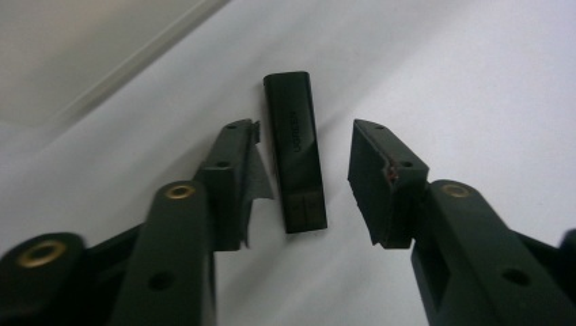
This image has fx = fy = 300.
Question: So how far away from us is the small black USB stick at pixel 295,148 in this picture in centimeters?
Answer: 11.2

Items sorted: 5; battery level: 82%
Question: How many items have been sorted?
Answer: 5 items

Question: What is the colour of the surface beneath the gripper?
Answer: The surface is white.

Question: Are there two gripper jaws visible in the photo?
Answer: Yes, two gripper jaws are visible.

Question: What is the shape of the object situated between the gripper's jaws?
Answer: The object is an elongated rectangular bar.

